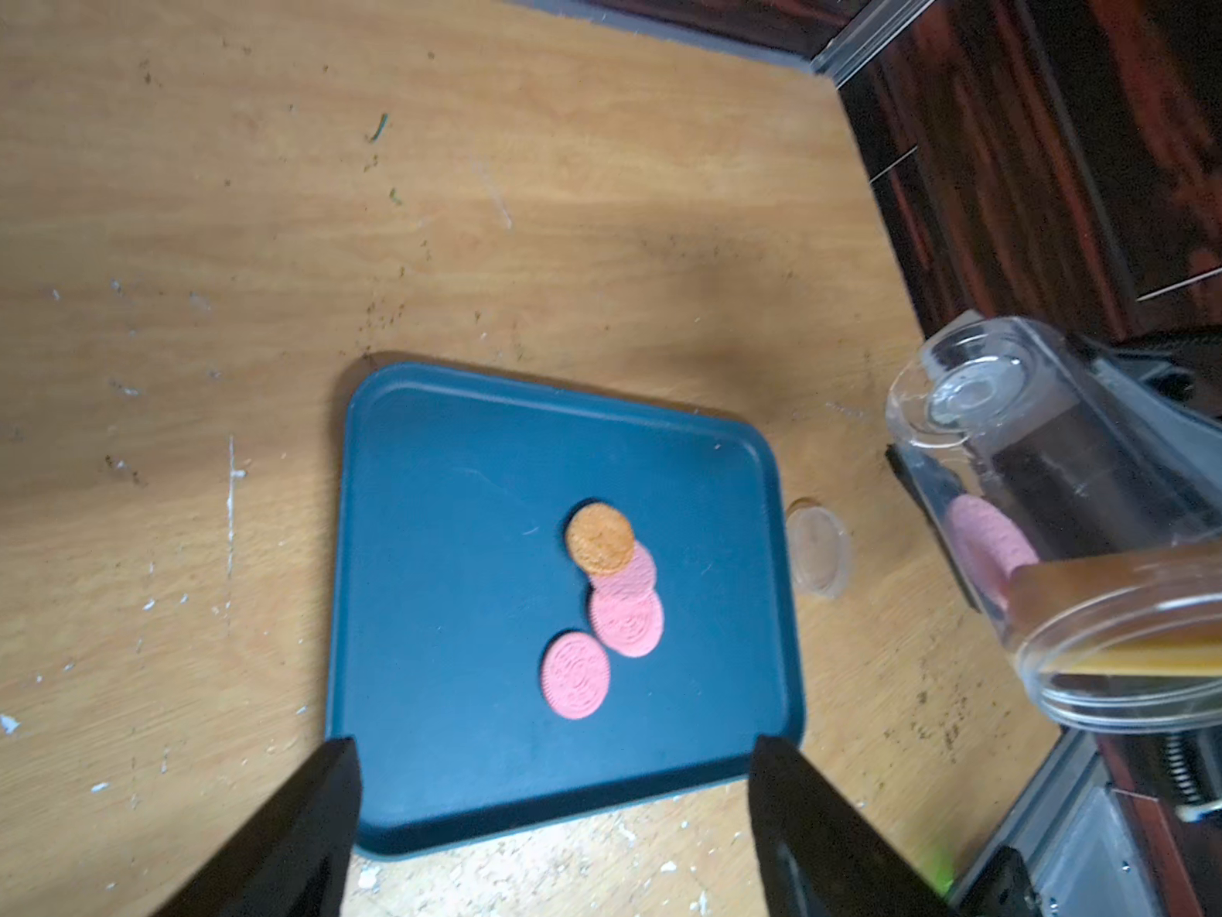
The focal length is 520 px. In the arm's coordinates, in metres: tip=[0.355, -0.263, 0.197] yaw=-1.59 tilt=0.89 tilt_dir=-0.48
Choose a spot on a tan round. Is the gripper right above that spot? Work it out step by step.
Tan round: at (597, 536)
Spot straight below the gripper: (364, 689)
Error right in the image ≈ 0.124 m
Error up in the image ≈ 0.076 m
Image right, in the arm's axes = (cos(yaw), sin(yaw)) = (cos(-1.59), sin(-1.59)) = (-0.019, -1.000)
Image up, in the arm's axes = (-sin(yaw), cos(yaw)) = (1.000, -0.019)
Move = error right × image right + error up × image up = 0.124 × (-0.019, -1.000) + 0.076 × (1.000, -0.019) = (0.074, -0.125) m
Target = tip + move = (0.355, -0.263) + (0.074, -0.125) = (0.429, -0.388) m
Distance to move = √(0.074² + (-0.125)²) = 0.145 m
Lined up (within 0.02 m)? 0.145 ≥ 0.02, so no
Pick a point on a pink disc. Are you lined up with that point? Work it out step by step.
Pink disc: at (576, 662)
Spot straight below the gripper: (364, 689)
Error right in the image ≈ 0.114 m
Error up in the image ≈ 0.010 m
Image right, in the arm's axes = (cos(yaw), sin(yaw)) = (cos(-1.59), sin(-1.59)) = (-0.019, -1.000)
Image up, in the arm's axes = (-sin(yaw), cos(yaw)) = (1.000, -0.019)
Move = error right × image right + error up × image up = 0.114 × (-0.019, -1.000) + 0.010 × (1.000, -0.019) = (0.008, -0.114) m
Target = tip + move = (0.355, -0.263) + (0.008, -0.114) = (0.363, -0.377) m
Distance to move = √(0.008² + (-0.114)²) = 0.114 m
Lined up (within 0.02 m)? 0.114 ≥ 0.02, so no
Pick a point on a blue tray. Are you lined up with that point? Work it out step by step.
Blue tray: at (473, 459)
Spot straight below the gripper: (364, 689)
Error right in the image ≈ 0.048 m
Error up in the image ≈ 0.113 m
Image right, in the arm's axes = (cos(yaw), sin(yaw)) = (cos(-1.59), sin(-1.59)) = (-0.019, -1.000)
Image up, in the arm's axes = (-sin(yaw), cos(yaw)) = (1.000, -0.019)
Move = error right × image right + error up × image up = 0.048 × (-0.019, -1.000) + 0.113 × (1.000, -0.019) = (0.112, -0.050) m
Target = tip + move = (0.355, -0.263) + (0.112, -0.050) = (0.467, -0.313) m
Distance to move = √(0.112² + (-0.050)²) = 0.123 m
Lined up (within 0.02 m)? 0.123 ≥ 0.02, so no
